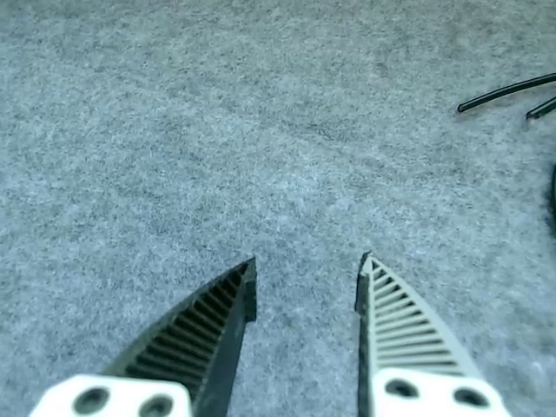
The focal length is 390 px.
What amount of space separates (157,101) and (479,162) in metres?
0.174

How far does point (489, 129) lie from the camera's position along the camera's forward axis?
0.616ft

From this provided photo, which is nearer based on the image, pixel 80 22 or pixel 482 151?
pixel 482 151

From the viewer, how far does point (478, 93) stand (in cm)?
19.8

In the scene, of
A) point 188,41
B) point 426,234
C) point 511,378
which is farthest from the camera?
point 188,41

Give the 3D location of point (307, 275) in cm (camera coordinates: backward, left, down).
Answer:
(-16.7, -1.2, 2.8)

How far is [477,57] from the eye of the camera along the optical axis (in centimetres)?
20.9

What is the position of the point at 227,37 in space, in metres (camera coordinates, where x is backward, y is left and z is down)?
(-0.245, 0.032, -0.108)

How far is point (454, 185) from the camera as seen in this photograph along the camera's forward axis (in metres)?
0.177

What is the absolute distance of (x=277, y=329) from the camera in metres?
0.158

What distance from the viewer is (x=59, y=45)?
0.870 ft

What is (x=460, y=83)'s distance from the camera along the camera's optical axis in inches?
7.97

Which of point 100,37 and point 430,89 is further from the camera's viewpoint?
point 100,37

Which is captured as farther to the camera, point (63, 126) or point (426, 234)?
point (63, 126)

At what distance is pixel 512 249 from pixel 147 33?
0.244 metres

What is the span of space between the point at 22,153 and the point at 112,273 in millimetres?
102

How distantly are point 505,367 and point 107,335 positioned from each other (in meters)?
0.157

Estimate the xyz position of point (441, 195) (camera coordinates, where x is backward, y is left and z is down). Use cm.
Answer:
(-17.5, -7.3, -0.7)

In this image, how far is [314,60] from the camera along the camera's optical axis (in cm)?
22.5

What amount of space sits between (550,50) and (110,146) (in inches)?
9.46

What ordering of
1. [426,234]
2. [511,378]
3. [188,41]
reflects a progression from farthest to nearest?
[188,41], [426,234], [511,378]

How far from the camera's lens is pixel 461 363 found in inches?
3.36

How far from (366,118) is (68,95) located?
18.0 cm
